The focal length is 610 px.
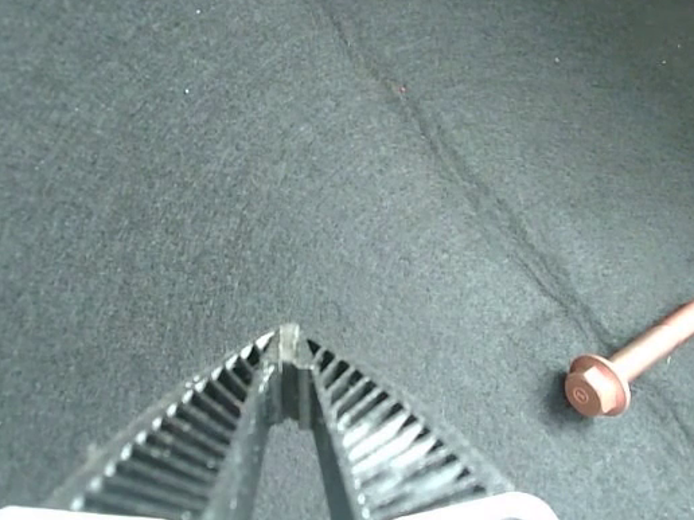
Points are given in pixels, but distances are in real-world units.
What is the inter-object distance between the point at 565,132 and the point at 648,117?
0.044m

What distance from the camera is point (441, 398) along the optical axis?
6.99 inches

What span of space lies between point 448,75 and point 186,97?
0.098 meters

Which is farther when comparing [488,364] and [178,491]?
[488,364]

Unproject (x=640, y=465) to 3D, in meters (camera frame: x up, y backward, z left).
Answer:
(-0.062, -0.186, -0.088)

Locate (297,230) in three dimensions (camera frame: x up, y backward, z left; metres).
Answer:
(0.009, -0.186, 0.015)

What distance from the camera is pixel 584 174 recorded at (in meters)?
0.228

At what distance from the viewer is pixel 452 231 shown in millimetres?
201

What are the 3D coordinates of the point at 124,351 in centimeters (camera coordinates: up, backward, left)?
(-2.4, -15.9, 5.8)

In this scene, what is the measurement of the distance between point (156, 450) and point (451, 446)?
42mm

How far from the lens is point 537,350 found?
193 mm

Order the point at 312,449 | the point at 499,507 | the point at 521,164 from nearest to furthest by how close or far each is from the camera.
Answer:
the point at 499,507, the point at 312,449, the point at 521,164

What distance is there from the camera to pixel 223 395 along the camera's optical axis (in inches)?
3.94

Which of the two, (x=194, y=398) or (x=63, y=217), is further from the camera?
(x=63, y=217)

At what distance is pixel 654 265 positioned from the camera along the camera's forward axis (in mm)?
219

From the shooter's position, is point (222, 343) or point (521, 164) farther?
point (521, 164)

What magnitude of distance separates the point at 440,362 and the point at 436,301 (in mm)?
19

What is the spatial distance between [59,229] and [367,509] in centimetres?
12.6

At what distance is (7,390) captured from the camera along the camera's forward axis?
149 mm

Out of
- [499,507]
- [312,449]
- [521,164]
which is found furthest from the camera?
[521,164]

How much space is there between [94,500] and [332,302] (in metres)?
0.107

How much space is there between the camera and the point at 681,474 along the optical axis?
0.620ft

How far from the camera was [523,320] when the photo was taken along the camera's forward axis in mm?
195
